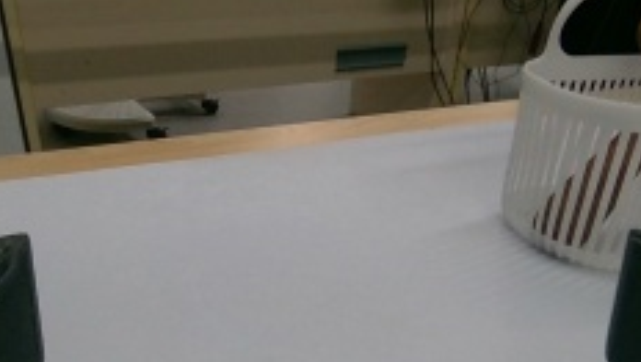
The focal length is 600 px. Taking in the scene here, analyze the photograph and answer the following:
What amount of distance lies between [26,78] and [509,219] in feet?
4.04

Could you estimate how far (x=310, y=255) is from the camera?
331 mm

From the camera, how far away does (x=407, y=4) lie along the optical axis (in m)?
1.62

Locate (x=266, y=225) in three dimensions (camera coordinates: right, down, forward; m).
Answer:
(-0.033, 0.027, 0.359)

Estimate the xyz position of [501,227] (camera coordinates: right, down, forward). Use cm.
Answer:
(10.8, 2.9, 37.3)

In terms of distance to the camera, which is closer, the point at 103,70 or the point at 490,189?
the point at 490,189

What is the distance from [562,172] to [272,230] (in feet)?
0.52

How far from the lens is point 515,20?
5.832 feet

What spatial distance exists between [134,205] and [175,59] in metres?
1.15

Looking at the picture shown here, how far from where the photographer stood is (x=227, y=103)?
2175mm

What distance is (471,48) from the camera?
1762mm

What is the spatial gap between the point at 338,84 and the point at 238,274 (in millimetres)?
1733

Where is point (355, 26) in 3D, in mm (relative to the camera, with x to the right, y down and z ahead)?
(84, -398, 1598)

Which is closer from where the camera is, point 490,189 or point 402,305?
point 402,305

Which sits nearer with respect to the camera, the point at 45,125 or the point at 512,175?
the point at 512,175

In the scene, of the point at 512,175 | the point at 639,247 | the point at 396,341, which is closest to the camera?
the point at 639,247

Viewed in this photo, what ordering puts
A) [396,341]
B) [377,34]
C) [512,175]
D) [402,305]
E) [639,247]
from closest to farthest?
[639,247] → [396,341] → [402,305] → [512,175] → [377,34]

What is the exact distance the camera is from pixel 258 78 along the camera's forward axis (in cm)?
156.6

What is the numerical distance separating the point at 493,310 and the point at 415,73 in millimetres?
1493

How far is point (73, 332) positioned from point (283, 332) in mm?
96

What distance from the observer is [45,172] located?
1.473ft

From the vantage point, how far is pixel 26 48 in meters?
1.28

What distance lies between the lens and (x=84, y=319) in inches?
10.58
